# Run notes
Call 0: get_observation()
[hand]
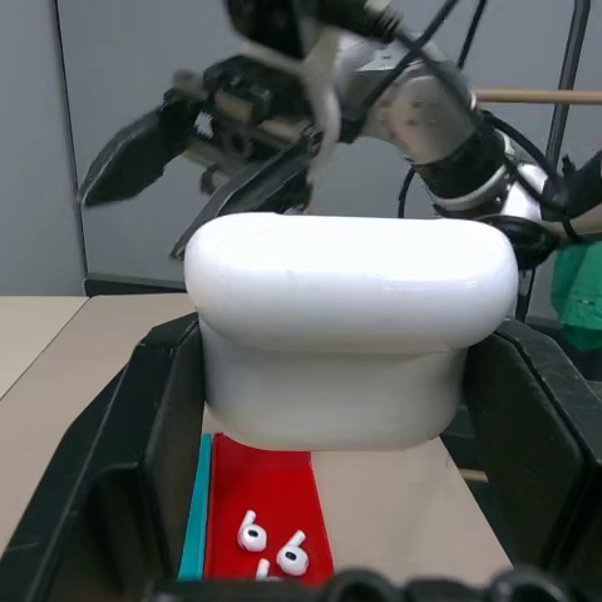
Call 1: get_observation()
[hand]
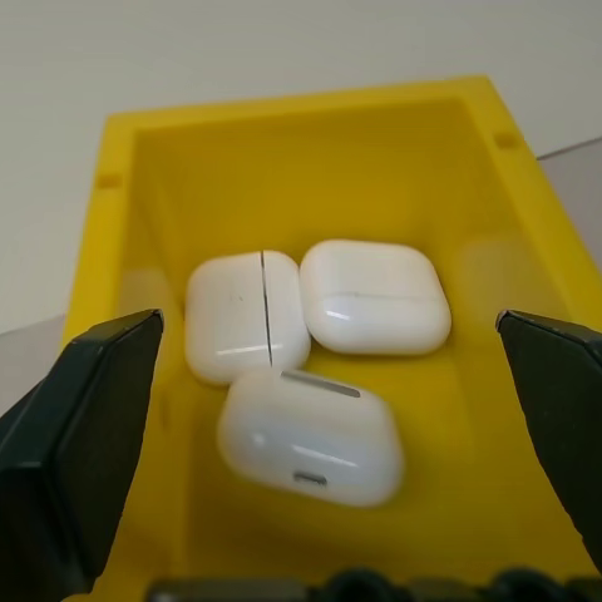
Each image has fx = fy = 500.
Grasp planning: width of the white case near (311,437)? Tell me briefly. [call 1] The true width of the white case near (311,437) is 3.4 centimetres.
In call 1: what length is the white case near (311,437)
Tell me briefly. In real life, the white case near (311,437) is about 5.3 centimetres long.
